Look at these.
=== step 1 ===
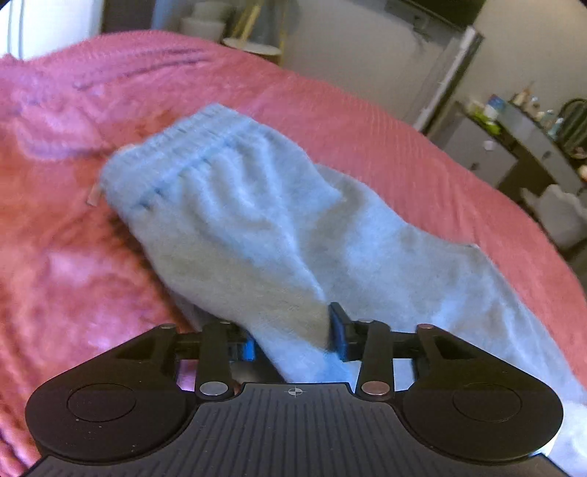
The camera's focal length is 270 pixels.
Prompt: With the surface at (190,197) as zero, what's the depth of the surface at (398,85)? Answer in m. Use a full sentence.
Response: How much farther the surface at (398,85) is than the surface at (190,197) from the camera: 1.318 m.

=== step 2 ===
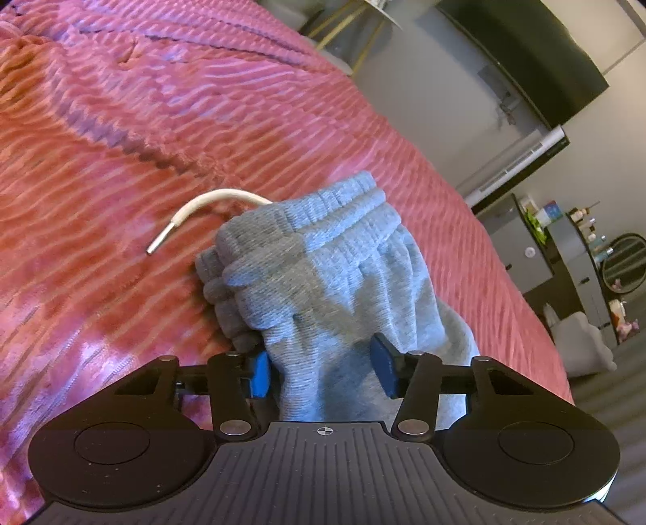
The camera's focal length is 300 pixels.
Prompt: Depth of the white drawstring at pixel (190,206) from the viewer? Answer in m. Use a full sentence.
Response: Looking through the camera, the white drawstring at pixel (190,206) is about 0.157 m away.

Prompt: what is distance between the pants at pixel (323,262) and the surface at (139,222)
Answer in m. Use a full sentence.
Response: The distance from the pants at pixel (323,262) to the surface at (139,222) is 0.100 m.

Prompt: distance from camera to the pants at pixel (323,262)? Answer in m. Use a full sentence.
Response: The pants at pixel (323,262) are at a depth of 0.140 m.

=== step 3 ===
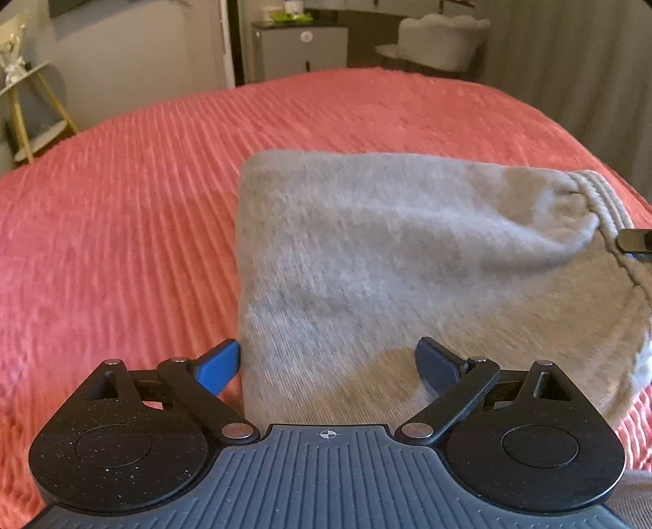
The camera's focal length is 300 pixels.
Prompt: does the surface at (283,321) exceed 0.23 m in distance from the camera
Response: No.

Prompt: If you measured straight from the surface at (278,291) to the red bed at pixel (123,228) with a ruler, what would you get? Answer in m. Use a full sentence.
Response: The surface at (278,291) and the red bed at pixel (123,228) sit about 0.199 m from each other.

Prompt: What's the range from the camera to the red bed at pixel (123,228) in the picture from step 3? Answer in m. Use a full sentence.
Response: The scene depth at the red bed at pixel (123,228) in the picture from step 3 is 0.242 m.

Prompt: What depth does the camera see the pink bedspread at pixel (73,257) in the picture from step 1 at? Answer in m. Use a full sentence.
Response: Along the camera's viewing axis, the pink bedspread at pixel (73,257) in the picture from step 1 is 0.149 m out.

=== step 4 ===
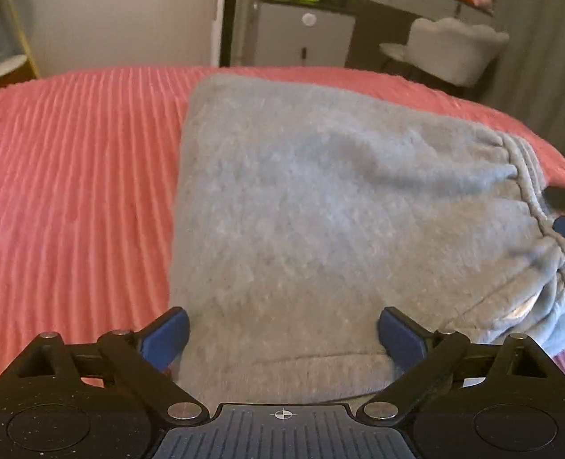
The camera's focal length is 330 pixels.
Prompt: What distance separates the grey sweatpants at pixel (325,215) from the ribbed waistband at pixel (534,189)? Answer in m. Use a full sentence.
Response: The estimated distance from the ribbed waistband at pixel (534,189) to the grey sweatpants at pixel (325,215) is 0.184 m.

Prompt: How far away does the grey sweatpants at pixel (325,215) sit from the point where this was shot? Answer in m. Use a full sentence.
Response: By my estimate, the grey sweatpants at pixel (325,215) are 0.190 m from the camera.

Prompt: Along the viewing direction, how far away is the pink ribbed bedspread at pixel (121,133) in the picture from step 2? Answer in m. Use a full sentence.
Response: Relative to the camera, the pink ribbed bedspread at pixel (121,133) in the picture from step 2 sits at a depth of 0.145 m.

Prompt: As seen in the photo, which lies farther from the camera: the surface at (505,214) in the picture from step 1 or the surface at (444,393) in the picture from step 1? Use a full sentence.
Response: Of the surface at (505,214) in the picture from step 1 and the surface at (444,393) in the picture from step 1, the one farther from the camera is the surface at (505,214) in the picture from step 1.

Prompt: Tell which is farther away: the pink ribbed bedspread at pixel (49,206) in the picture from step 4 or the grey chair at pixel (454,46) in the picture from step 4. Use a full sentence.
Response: As for the pink ribbed bedspread at pixel (49,206) in the picture from step 4 and the grey chair at pixel (454,46) in the picture from step 4, the farther away is the grey chair.

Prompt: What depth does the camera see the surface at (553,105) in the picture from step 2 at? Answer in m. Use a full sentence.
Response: The surface at (553,105) in the picture from step 2 appears at a camera distance of 1.114 m.

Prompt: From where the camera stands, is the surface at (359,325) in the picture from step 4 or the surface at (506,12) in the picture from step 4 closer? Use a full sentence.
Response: The nearer to the camera, of the surface at (359,325) in the picture from step 4 and the surface at (506,12) in the picture from step 4, is the surface at (359,325) in the picture from step 4.

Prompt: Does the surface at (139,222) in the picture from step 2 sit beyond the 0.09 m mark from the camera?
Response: Yes.

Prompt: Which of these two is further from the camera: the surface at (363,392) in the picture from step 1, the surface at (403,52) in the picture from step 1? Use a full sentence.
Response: When the surface at (363,392) in the picture from step 1 and the surface at (403,52) in the picture from step 1 are compared by camera distance, the farther is the surface at (403,52) in the picture from step 1.

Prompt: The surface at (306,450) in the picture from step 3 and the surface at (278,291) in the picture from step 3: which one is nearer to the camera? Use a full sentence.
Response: The surface at (306,450) in the picture from step 3 and the surface at (278,291) in the picture from step 3 differ in depth, and the closer of them is the surface at (306,450) in the picture from step 3.

